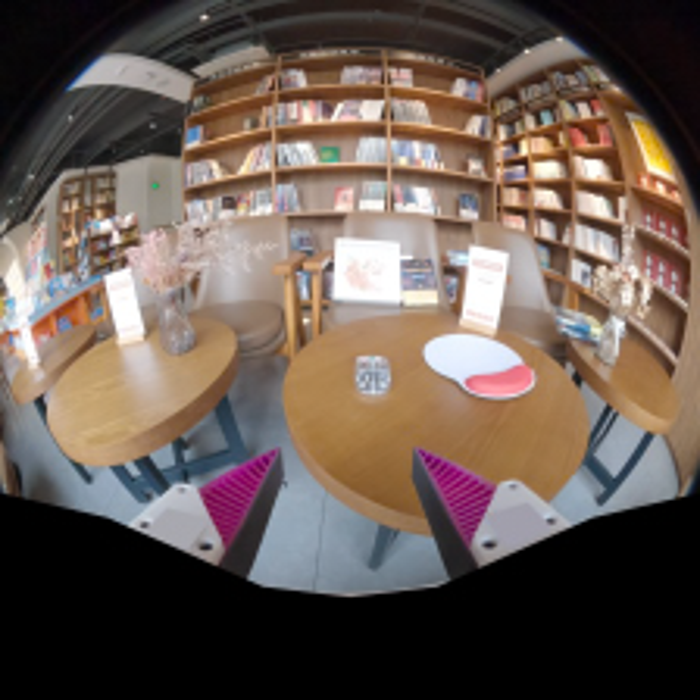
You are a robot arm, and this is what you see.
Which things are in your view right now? There are wooden tables, chairs, bookshelves full of books, vases of dried flowers, white sign cards, and a mouse pad with a red wrist rest.
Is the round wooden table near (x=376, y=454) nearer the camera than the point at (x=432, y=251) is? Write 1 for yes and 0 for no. 1
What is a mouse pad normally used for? Moving a computer mouse on
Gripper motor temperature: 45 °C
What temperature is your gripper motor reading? 45 °C
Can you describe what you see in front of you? I see a room lined with tall bookshelves, with chairs and round wooden tables in front of my gripper.
